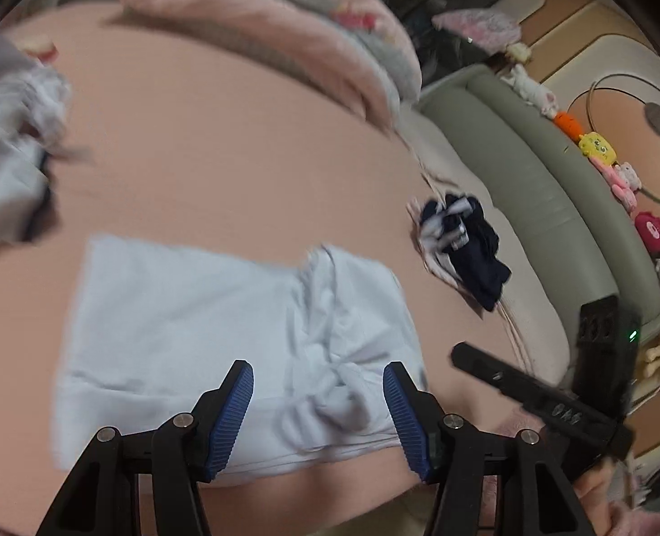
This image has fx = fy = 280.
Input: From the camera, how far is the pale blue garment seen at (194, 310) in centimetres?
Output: Looks like 16.7 cm.
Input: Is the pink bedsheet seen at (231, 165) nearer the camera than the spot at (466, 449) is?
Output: Nope.
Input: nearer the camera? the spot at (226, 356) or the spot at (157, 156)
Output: The spot at (226, 356) sits closer.
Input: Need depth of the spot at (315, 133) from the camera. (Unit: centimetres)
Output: It's about 46.1 cm away.
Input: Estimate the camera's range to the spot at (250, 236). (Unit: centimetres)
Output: Roughly 24.1 cm.
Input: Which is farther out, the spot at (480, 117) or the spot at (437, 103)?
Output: The spot at (437, 103), by depth.
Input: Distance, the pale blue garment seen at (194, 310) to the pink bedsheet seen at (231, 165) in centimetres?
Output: Around 18.1 cm, point to point.
